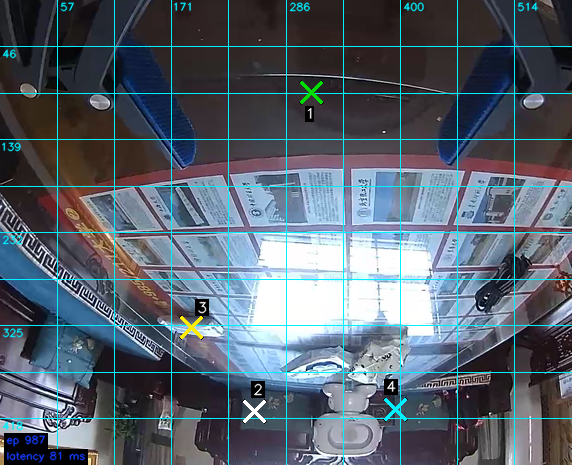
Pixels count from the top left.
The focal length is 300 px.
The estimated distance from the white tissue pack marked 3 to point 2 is 67 inches.
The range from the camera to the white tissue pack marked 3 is 22 inches.
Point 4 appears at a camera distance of 69 inches.
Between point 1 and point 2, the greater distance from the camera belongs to point 2.
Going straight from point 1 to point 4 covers 86 inches.
